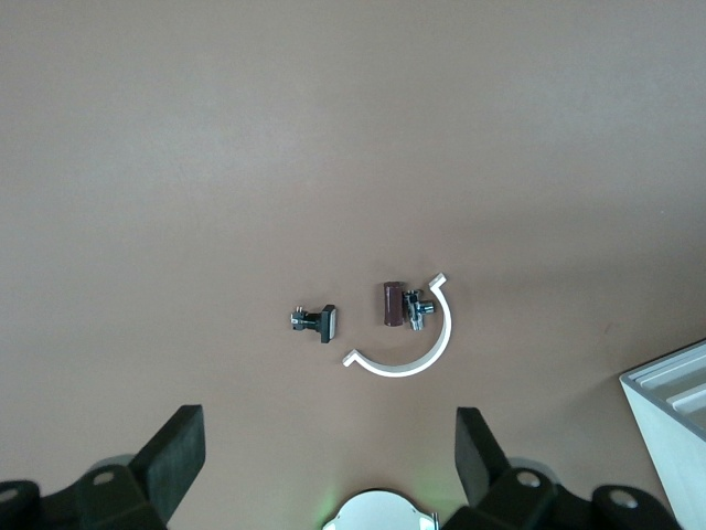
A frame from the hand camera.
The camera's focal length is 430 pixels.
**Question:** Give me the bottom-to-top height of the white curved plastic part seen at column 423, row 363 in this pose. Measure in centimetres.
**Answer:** 2.3

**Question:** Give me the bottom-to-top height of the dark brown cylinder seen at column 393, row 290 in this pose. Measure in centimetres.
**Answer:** 2.6

